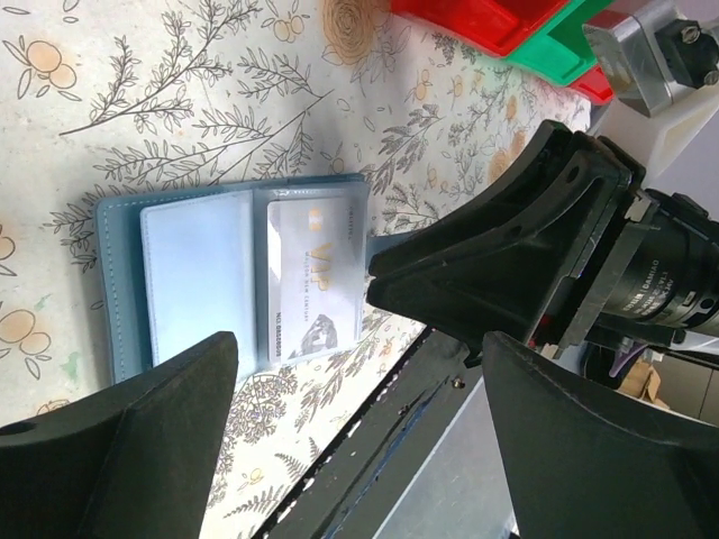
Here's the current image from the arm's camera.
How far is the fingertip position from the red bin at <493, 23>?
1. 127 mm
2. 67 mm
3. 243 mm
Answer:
3. 243 mm
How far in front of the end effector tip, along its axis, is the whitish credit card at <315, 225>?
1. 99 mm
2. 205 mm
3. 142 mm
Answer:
1. 99 mm
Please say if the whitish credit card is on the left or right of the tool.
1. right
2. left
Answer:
2. left
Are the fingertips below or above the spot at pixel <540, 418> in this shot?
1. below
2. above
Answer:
2. above
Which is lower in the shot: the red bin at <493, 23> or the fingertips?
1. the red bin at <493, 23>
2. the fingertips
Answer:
2. the fingertips
